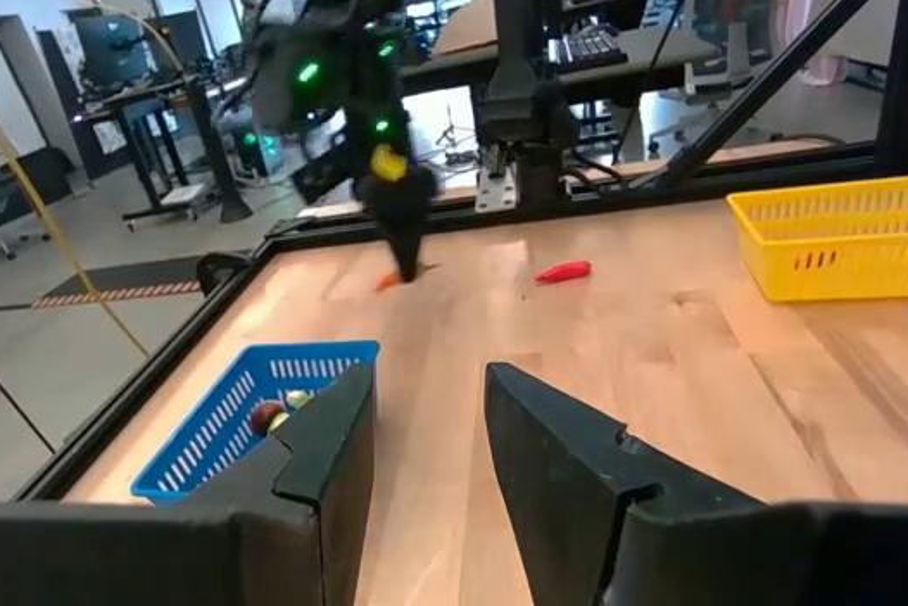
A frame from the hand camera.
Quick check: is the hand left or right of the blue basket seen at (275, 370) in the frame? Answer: right
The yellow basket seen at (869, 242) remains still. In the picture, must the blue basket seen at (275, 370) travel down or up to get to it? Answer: up
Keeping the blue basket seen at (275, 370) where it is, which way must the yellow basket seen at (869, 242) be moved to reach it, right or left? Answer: left
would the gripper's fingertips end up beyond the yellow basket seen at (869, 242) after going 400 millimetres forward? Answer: Yes.
